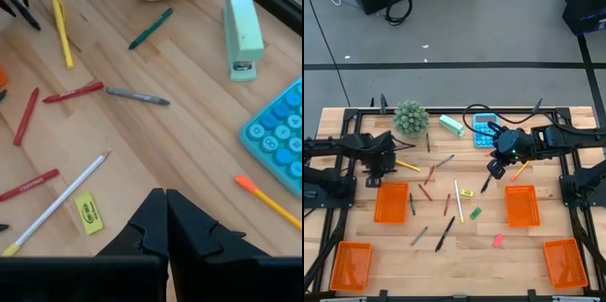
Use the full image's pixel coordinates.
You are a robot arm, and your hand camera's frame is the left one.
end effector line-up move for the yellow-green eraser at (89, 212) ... 72mm to the left / 124mm down
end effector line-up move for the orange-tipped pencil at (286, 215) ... 149mm to the right / 111mm down
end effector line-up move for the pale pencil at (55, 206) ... 114mm to the left / 121mm down
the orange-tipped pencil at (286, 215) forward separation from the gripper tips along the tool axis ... 157mm
